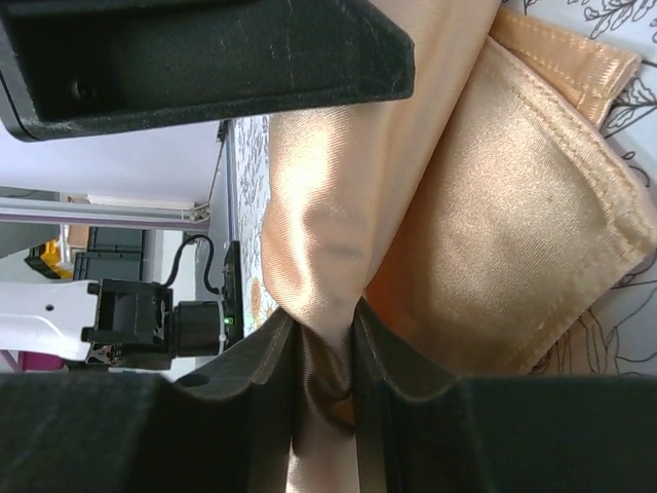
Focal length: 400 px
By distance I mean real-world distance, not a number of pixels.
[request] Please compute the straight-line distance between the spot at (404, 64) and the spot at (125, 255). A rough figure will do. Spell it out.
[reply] Two hundred fifty-six centimetres.
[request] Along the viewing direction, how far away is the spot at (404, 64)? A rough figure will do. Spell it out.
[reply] Eight centimetres.
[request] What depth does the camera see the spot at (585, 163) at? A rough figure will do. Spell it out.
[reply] Nine centimetres.
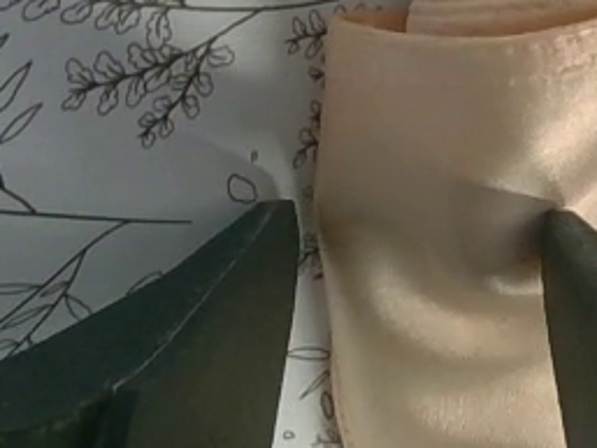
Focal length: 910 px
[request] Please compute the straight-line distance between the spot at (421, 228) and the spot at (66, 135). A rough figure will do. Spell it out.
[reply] Six centimetres.
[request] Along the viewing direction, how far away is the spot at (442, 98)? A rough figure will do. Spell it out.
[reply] Thirteen centimetres.
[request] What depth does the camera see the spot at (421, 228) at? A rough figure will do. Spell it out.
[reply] Fifteen centimetres.
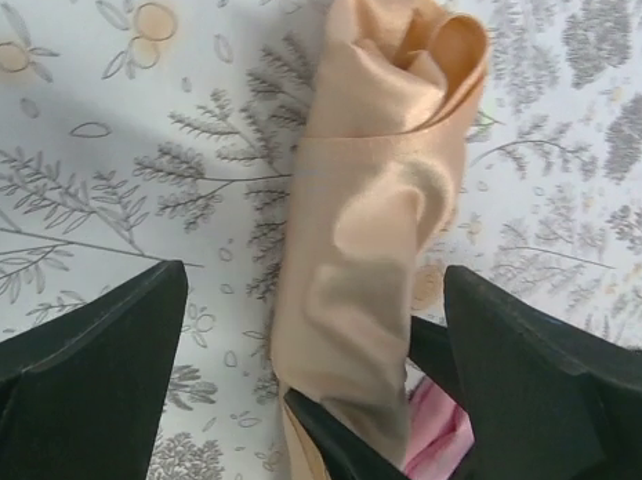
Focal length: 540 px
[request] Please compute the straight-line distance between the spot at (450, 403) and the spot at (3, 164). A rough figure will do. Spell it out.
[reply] Twenty-five centimetres.
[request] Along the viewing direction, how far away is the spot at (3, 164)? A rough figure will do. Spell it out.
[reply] Fifteen centimetres.
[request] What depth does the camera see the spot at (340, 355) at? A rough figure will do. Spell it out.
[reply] Twenty-two centimetres.
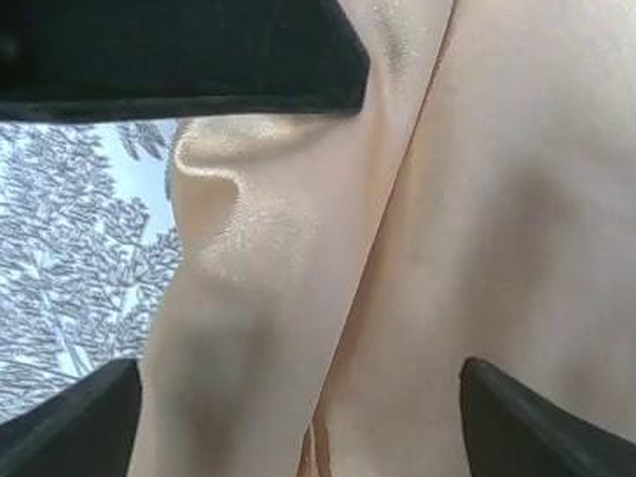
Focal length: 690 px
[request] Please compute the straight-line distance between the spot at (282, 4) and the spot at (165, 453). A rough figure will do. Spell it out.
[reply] Ten centimetres.
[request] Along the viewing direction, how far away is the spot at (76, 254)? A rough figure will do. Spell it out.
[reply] Twenty-one centimetres.
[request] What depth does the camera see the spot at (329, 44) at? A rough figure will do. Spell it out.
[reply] Fourteen centimetres.
